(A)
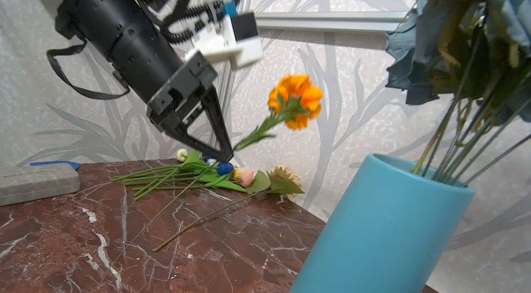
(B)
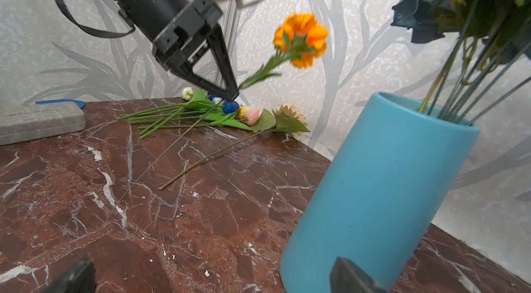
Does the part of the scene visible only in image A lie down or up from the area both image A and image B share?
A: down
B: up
B: up

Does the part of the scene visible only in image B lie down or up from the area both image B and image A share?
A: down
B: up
A: down

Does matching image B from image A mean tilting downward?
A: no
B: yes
B: yes

